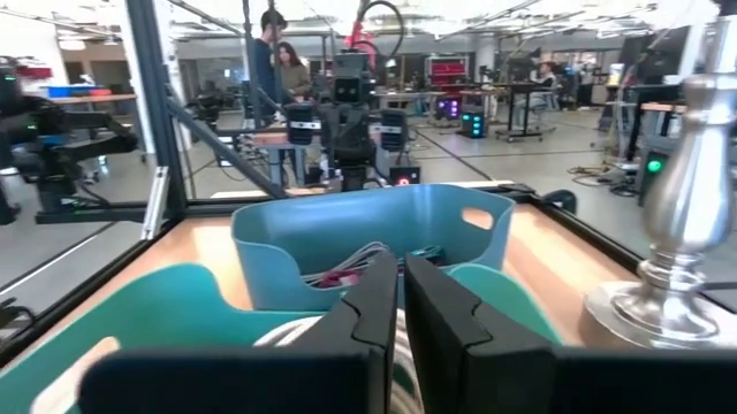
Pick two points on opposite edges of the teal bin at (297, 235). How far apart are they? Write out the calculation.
Physical size ≈ 24.1 cm
Edge pixels: (241, 262), (508, 231)
Size in the image = √((508 − 241)² + (262 − 231)²) = 269 px
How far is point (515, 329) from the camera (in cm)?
6.4
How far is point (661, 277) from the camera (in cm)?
33.2
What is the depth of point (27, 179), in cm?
72.3
